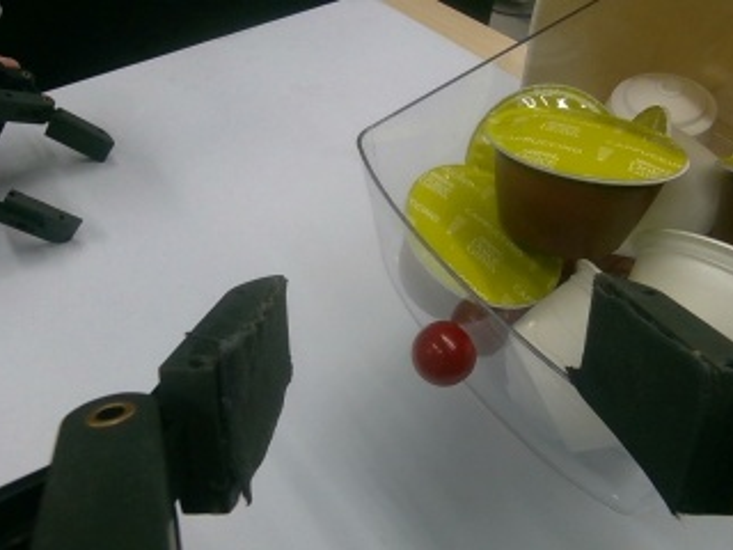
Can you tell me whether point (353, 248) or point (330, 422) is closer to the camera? Point (330, 422)
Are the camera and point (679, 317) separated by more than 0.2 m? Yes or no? No
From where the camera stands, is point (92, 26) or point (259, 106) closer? Point (259, 106)
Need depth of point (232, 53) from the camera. About 0.479 m
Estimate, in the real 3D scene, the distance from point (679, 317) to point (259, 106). About 0.401 m
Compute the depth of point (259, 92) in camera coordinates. About 0.437 m
